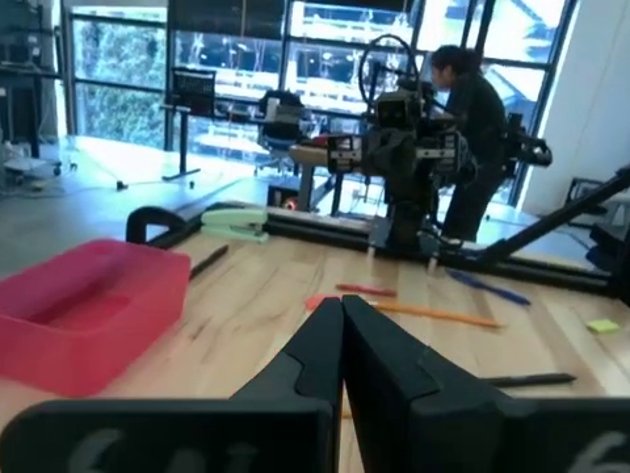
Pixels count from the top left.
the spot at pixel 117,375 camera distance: 0.367 metres.
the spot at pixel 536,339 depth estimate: 0.542 metres.
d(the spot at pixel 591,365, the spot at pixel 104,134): 5.304 metres.
